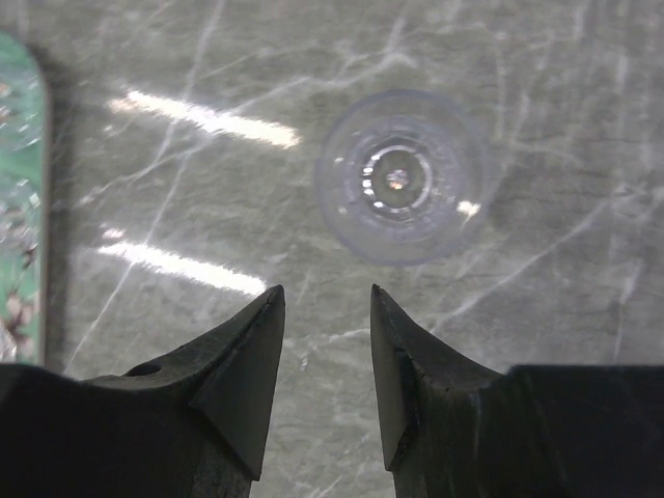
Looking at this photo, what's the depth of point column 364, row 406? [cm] It's 31.3 centimeters away.
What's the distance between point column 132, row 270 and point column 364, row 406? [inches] That's roughly 8.3 inches.
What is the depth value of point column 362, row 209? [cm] 28.8 centimeters or so.
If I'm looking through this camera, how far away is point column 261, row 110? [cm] Depth: 28.6 centimeters.
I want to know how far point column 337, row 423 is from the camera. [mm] Point column 337, row 423 sits about 319 millimeters away.
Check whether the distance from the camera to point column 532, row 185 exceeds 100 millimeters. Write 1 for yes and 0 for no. 1
